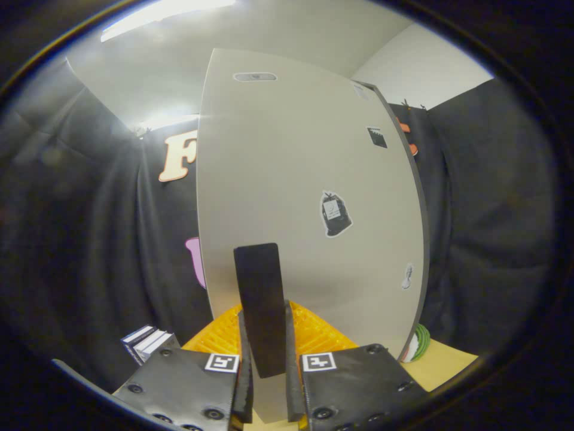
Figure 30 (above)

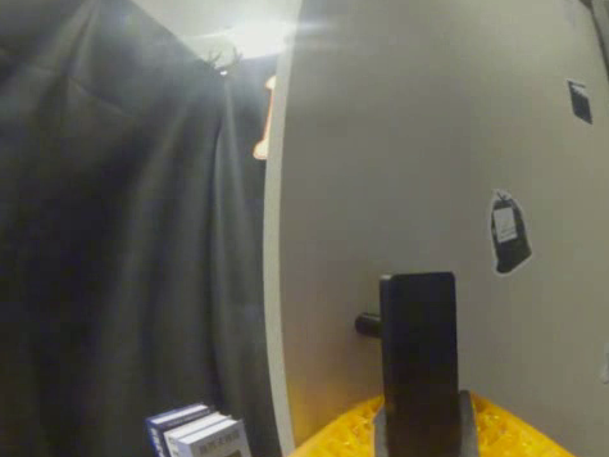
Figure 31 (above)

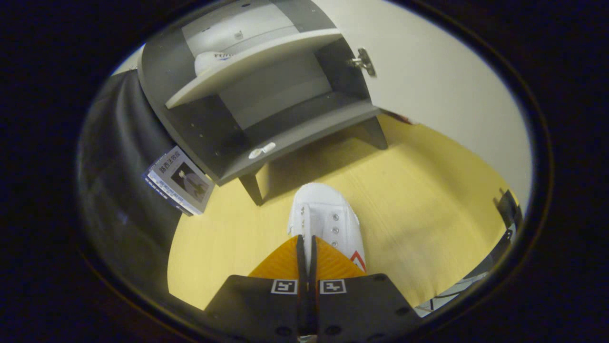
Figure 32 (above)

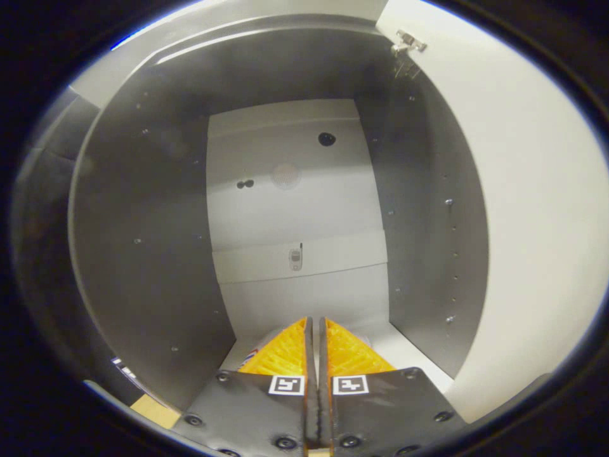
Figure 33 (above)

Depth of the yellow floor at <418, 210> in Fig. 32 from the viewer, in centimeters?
18.5 cm or so.

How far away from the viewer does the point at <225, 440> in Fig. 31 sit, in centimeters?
Depth: 69.0 cm.

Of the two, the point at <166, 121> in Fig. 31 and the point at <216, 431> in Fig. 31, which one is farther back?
It would be the point at <166, 121> in Fig. 31.

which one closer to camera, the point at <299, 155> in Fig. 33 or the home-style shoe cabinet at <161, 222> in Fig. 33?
It looks like the home-style shoe cabinet at <161, 222> in Fig. 33 is nearer.

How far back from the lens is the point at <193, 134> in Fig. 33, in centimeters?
Estimated at 32.7 cm.

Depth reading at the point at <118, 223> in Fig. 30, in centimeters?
Close to 62.3 cm.

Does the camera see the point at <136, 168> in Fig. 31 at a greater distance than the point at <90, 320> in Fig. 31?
yep

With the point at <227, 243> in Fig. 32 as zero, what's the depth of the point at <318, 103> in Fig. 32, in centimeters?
The point at <318, 103> in Fig. 32 sits 5.4 cm further back.

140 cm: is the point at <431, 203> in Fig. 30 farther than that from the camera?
nope

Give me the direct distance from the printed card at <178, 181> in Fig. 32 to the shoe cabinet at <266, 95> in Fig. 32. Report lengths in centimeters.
About 43.5 cm apart.

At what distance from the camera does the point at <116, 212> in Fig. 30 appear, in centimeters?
I'd say 61.3 cm.

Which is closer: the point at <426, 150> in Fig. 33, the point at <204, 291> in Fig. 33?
The point at <426, 150> in Fig. 33.

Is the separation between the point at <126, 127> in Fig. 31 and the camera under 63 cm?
nope

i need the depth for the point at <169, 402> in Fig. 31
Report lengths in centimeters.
It's 95.9 cm away.

